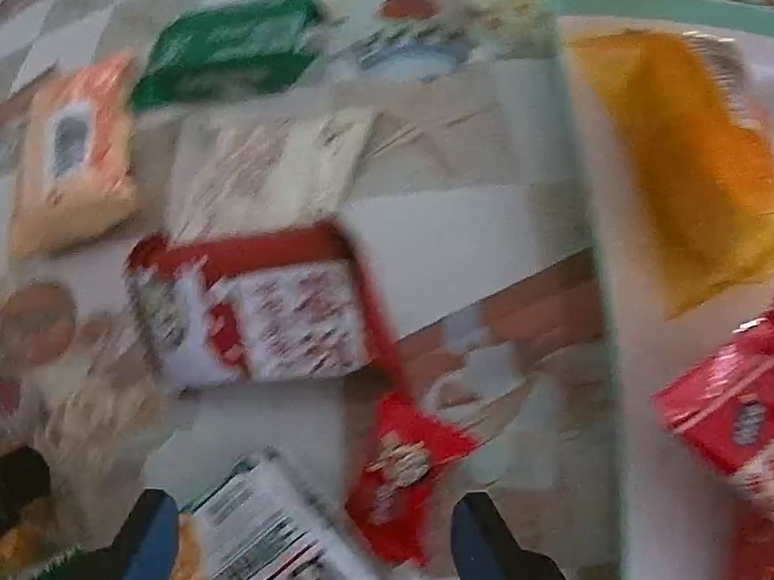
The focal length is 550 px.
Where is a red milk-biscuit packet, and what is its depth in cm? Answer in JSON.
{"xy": [267, 307], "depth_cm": 14.6}
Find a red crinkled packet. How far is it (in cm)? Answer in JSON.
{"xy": [769, 408], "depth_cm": 9.3}
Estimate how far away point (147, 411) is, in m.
0.184
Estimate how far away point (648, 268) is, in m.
0.145
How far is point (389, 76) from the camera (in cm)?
19.9
